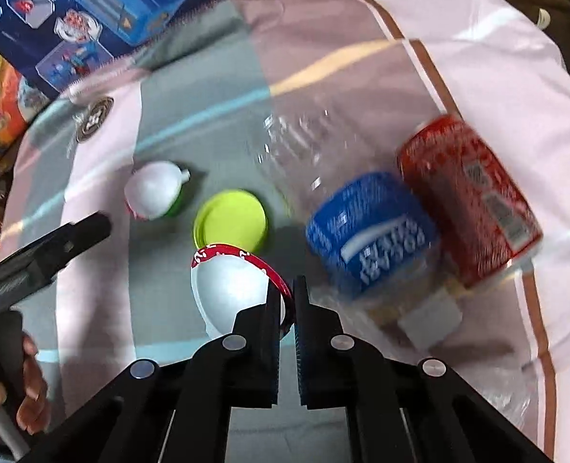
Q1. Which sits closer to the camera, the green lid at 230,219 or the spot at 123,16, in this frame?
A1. The green lid at 230,219.

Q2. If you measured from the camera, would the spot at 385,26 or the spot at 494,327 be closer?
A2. The spot at 494,327.

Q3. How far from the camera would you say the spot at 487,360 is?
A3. 0.139 metres.

